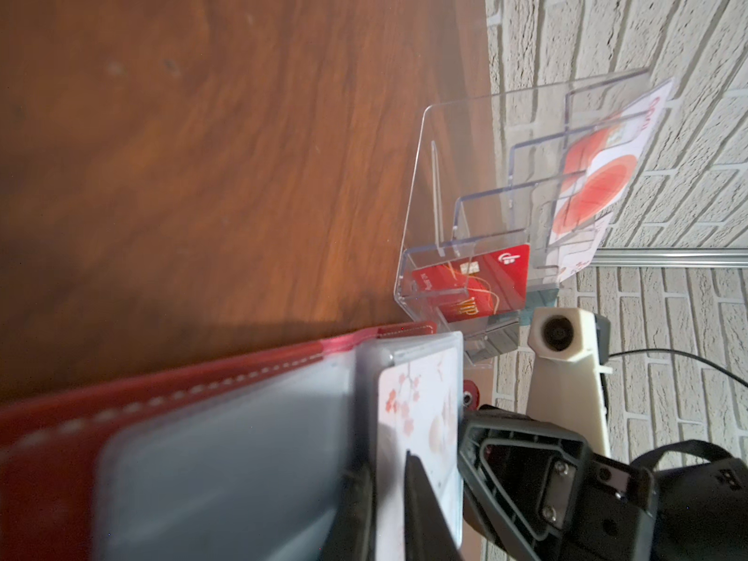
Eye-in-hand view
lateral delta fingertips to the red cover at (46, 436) left by 4.1cm
